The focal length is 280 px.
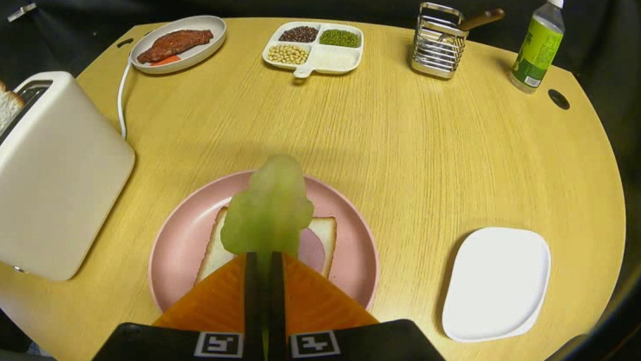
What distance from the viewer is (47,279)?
0.669ft

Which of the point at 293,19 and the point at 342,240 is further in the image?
the point at 293,19

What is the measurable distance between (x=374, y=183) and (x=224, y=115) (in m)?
0.219

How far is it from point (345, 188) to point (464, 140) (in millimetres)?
181

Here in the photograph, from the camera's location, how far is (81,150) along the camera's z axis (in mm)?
204

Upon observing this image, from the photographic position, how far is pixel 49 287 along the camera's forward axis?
0.654 feet

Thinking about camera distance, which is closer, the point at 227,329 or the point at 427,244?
the point at 227,329

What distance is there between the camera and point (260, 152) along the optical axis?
32.1cm

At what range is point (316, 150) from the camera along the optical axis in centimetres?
32.4

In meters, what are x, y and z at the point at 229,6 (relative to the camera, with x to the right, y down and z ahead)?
(-0.198, -0.465, 0.522)

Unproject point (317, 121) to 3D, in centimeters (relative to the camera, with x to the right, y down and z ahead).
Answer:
(-0.3, -8.5, 35.1)

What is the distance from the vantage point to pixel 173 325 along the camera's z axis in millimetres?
77

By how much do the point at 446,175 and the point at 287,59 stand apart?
30.5 centimetres

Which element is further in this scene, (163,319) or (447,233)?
(447,233)

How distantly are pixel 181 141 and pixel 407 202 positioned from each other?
282mm

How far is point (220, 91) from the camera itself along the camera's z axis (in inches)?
15.18

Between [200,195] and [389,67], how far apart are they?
0.364m

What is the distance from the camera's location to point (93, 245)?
0.240 m

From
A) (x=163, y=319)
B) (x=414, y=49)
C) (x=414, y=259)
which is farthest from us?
(x=414, y=49)

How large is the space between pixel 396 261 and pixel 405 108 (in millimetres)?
233

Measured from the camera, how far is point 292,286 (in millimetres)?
115

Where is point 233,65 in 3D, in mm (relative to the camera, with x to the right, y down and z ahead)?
(-142, -222, 427)

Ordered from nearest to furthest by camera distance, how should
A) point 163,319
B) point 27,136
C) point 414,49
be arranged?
point 163,319 < point 27,136 < point 414,49
